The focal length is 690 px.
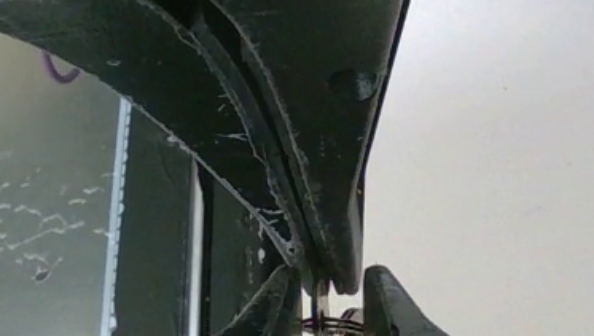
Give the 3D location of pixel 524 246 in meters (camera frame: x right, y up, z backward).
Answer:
(0.140, -0.048, -0.413)

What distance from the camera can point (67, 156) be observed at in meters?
0.576

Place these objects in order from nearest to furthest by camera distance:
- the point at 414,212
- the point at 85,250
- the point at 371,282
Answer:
the point at 371,282
the point at 414,212
the point at 85,250

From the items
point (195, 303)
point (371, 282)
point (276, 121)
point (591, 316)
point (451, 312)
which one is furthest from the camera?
point (195, 303)

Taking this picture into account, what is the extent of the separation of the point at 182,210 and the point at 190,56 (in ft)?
1.398

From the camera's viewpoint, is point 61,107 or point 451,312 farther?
point 61,107

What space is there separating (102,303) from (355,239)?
405mm

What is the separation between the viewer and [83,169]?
1.852ft

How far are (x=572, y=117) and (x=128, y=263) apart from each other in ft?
1.077

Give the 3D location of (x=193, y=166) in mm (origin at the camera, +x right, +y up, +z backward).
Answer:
(-77, 1, -522)

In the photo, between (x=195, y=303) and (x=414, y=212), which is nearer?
(x=414, y=212)

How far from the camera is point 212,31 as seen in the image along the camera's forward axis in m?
0.089

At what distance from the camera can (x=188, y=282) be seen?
0.489m

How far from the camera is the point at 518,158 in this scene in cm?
43.5

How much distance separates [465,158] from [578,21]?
121 millimetres

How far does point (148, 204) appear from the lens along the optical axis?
525 millimetres

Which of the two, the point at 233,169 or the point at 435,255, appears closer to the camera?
the point at 233,169

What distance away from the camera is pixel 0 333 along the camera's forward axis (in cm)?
53.4

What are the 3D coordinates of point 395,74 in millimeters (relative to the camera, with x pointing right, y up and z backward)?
(71, 67, -492)

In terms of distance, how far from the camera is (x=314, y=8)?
3.08 inches

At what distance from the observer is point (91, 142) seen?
1.875 ft

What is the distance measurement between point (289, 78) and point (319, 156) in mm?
23

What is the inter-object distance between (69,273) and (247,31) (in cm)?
48.7
